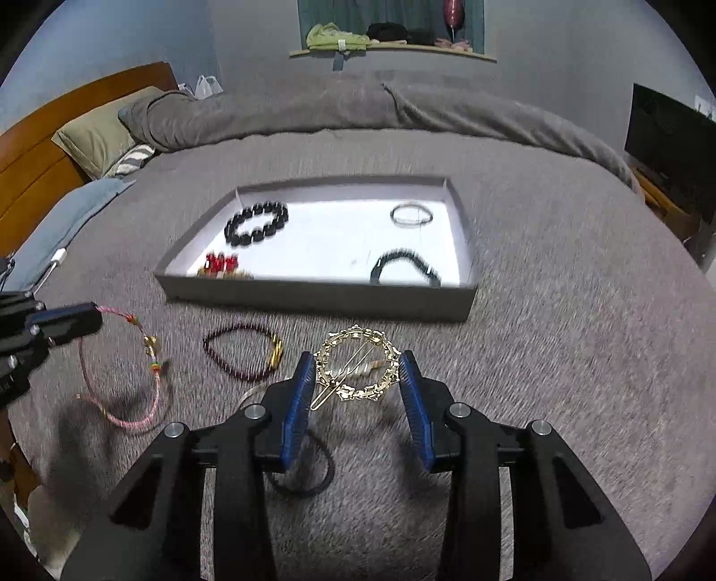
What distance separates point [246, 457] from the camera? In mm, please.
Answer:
59
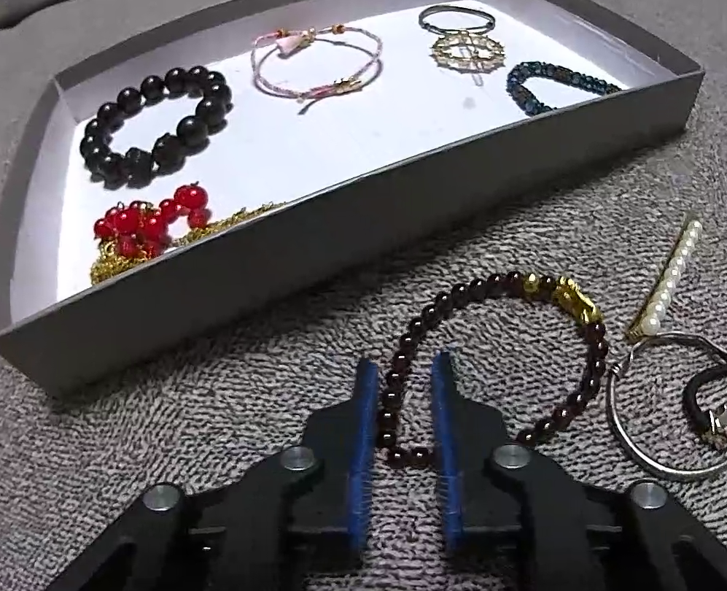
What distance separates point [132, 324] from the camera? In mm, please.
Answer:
109
